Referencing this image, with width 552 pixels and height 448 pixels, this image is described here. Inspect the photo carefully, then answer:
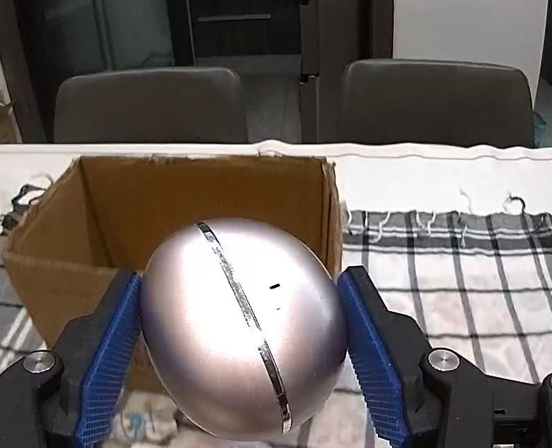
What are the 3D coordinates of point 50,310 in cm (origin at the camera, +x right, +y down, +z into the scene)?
(-16.4, 6.9, 28.6)

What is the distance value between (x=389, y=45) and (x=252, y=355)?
145.7cm

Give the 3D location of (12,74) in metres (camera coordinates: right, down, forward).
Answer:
(-1.134, -0.618, 1.534)

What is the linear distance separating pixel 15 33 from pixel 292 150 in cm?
153.2

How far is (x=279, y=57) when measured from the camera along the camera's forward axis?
3.30 metres

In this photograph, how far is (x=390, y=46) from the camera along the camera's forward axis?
1351 millimetres

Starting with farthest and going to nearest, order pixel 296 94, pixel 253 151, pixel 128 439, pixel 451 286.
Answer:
pixel 296 94, pixel 253 151, pixel 451 286, pixel 128 439

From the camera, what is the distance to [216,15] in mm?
3130

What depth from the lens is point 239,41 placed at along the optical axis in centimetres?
322.5

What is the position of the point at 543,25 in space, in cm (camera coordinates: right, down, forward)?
(99.3, -66.9, 122.5)

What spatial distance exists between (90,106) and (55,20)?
44.28 inches

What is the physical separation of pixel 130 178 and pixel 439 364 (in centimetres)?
34.9

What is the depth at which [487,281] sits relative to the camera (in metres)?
0.43

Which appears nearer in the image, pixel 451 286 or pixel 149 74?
pixel 451 286

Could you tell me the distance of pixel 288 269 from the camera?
10.3cm

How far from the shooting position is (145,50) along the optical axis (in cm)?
154.6

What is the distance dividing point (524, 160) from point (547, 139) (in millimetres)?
1990

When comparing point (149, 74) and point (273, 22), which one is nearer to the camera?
point (149, 74)

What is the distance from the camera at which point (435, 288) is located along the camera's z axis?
43.2 centimetres

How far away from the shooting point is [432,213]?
20.59 inches

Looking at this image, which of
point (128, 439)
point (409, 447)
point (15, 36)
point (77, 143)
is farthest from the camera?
point (15, 36)

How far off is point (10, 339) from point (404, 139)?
0.66 m

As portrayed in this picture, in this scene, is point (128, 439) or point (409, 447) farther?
point (128, 439)
